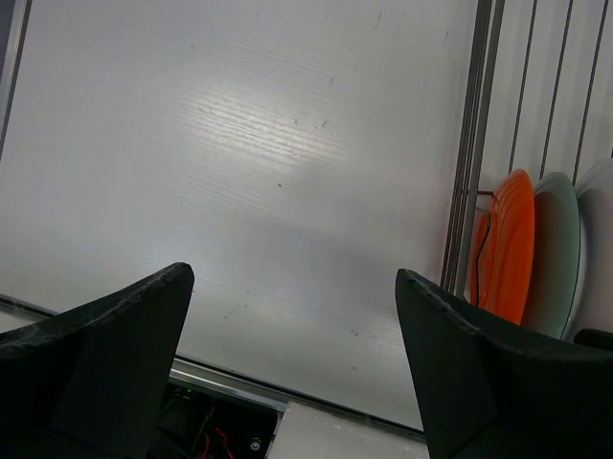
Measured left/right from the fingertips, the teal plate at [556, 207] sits 17.0 cm to the right.
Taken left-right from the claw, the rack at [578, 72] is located 25.0 cm to the right.
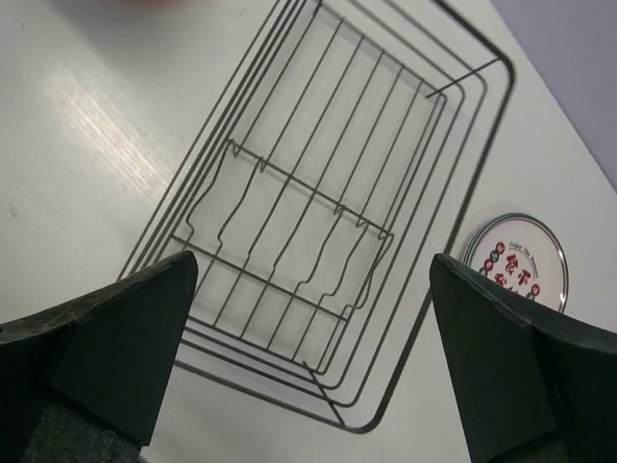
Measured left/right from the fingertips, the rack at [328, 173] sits 0.6 cm to the right.
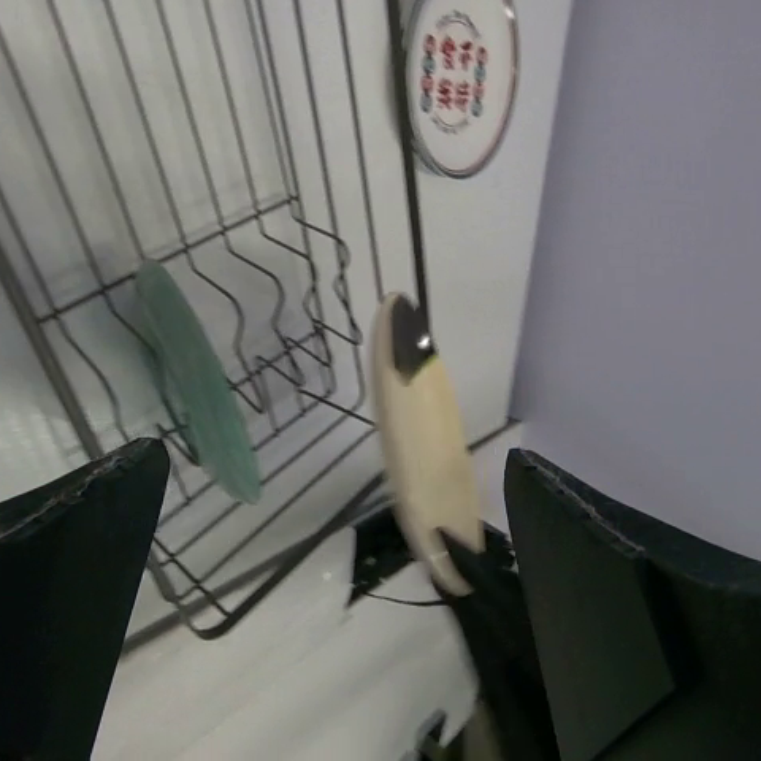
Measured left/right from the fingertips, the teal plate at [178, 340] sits 8.2 cm to the left.
